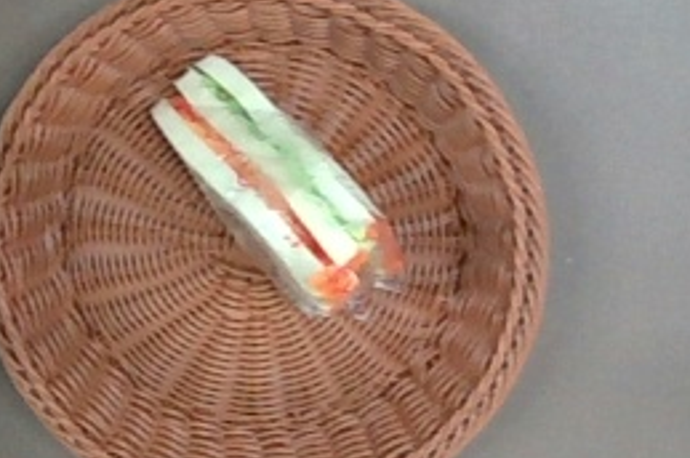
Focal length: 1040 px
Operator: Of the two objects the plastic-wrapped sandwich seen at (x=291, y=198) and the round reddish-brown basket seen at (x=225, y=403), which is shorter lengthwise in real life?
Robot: The plastic-wrapped sandwich.
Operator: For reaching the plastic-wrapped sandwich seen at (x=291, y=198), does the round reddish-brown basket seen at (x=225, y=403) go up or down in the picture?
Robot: Up.
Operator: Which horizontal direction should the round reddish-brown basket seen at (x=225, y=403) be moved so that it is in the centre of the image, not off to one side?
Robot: Right.
